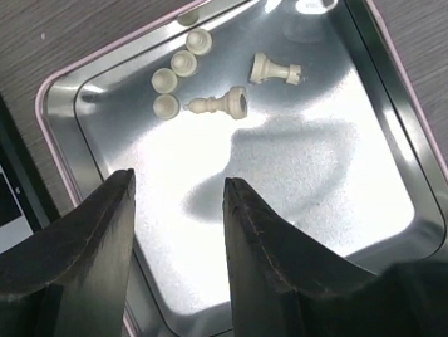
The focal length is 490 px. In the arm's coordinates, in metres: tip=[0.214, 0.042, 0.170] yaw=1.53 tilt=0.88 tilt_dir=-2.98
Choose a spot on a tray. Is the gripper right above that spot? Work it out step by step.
Tray: at (323, 193)
Spot straight below the gripper: (241, 153)
Gap right in the image ≈ 0.049 m
Gap up in the image ≈ -0.023 m
Image right, in the arm's axes = (cos(yaw), sin(yaw)) = (cos(1.53), sin(1.53)) = (0.041, 0.999)
Image up, in the arm's axes = (-sin(yaw), cos(yaw)) = (-0.999, 0.041)
Move = gap right · image right + gap up · image up = 0.049 · (0.041, 0.999) + (-0.023) · (-0.999, 0.041) = (0.025, 0.048) m
New position = tip + move = (0.214, 0.042) + (0.025, 0.048) = (0.239, 0.090) m
Distance to move = √(0.025² + 0.048²) = 0.054 m
Lined up (within 0.02 m)? 0.054 ≥ 0.02, so no
